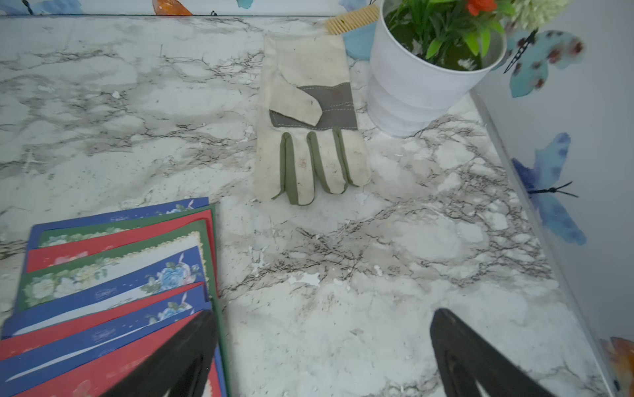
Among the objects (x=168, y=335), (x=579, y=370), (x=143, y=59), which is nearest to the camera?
(x=168, y=335)

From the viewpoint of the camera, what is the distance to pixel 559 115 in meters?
0.315

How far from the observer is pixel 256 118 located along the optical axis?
0.300 m

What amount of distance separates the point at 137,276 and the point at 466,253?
0.358 metres

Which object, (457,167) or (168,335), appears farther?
(457,167)

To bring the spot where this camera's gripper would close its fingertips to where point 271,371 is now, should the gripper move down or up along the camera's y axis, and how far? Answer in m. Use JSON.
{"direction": "down", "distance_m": 0.098}

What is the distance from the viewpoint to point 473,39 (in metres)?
0.188

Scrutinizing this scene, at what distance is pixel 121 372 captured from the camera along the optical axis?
19.0cm

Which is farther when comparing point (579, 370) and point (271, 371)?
point (579, 370)

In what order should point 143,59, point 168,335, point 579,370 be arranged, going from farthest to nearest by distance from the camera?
point 143,59 → point 579,370 → point 168,335

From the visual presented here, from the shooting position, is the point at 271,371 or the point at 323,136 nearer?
the point at 271,371

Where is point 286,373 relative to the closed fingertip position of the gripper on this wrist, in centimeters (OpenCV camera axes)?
(-3.0, 10.0, 10.8)

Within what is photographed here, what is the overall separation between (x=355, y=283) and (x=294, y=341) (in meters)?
0.081

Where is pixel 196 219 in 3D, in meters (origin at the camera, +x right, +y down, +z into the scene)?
(-0.131, 0.023, 0.239)

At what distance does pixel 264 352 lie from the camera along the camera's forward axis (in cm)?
20.7

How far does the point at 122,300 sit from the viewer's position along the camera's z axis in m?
0.210

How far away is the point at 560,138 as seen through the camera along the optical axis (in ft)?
1.045

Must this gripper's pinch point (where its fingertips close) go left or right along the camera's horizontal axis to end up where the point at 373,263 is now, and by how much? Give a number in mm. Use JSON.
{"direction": "right", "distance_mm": 60}

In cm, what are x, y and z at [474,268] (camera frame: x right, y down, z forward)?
(18.2, 7.7, 25.9)

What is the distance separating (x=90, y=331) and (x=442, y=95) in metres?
0.394

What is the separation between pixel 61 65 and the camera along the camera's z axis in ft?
0.981

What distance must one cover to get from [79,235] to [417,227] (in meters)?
0.367

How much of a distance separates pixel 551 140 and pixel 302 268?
0.401m

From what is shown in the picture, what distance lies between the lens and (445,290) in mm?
246

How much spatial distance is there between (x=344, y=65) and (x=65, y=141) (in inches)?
14.58

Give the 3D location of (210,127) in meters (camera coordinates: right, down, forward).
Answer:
(-0.140, -0.085, 0.288)

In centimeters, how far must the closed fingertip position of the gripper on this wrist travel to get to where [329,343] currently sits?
14.6
